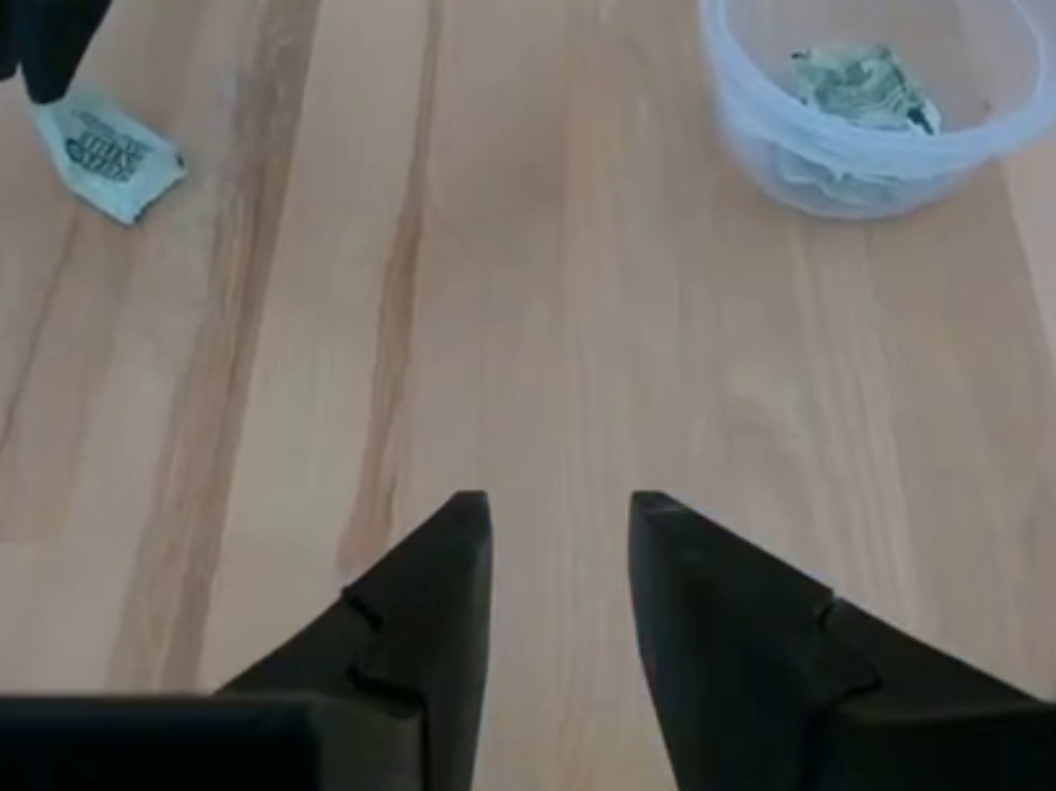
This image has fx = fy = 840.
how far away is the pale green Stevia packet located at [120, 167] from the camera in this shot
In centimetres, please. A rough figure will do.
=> 29cm
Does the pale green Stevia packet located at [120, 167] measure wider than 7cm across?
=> no
